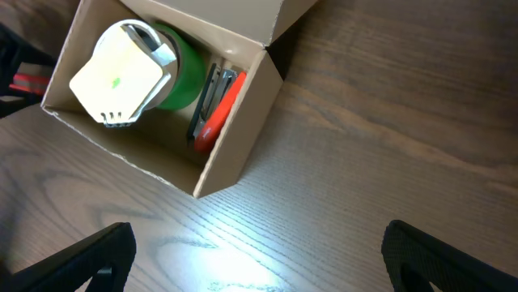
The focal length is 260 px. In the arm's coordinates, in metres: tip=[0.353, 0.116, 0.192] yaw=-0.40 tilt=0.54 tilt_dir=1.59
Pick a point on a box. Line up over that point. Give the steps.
Box: at (235, 27)
Where the gripper would land: (300, 187)
Gap right in the image: about -0.042 m
Gap up in the image: about 0.134 m
Image right, in the arm's axes = (cos(yaw), sin(yaw)) = (cos(-0.40), sin(-0.40)) = (0.921, -0.389)
Image up, in the arm's axes = (-sin(yaw), cos(yaw)) = (0.389, 0.921)
Move = gap right * image right + gap up * image up = -0.042 * (0.921, -0.389) + 0.134 * (0.389, 0.921) = (0.013, 0.140) m
New position = tip + move = (0.353, 0.116) + (0.013, 0.140) = (0.366, 0.256) m
Length of the move = sqrt(0.013^2 + 0.140^2) = 0.141 m
Lined up to begin with (within 0.02 m)? 0.141 >= 0.02, so no
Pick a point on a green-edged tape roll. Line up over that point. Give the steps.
Green-edged tape roll: at (189, 82)
Where the gripper would land: (300, 187)
Gap right in the image: about -0.116 m
Gap up in the image: about 0.114 m
Image right, in the arm's axes = (cos(yaw), sin(yaw)) = (cos(-0.40), sin(-0.40)) = (0.921, -0.389)
Image up, in the arm's axes = (-sin(yaw), cos(yaw)) = (0.389, 0.921)
Move = gap right * image right + gap up * image up = -0.116 * (0.921, -0.389) + 0.114 * (0.389, 0.921) = (-0.062, 0.150) m
New position = tip + move = (0.353, 0.116) + (-0.062, 0.150) = (0.291, 0.266) m
Length of the move = sqrt((-0.062)^2 + 0.150^2) = 0.162 m
Lined up to begin with (within 0.02 m)? 0.162 >= 0.02, so no
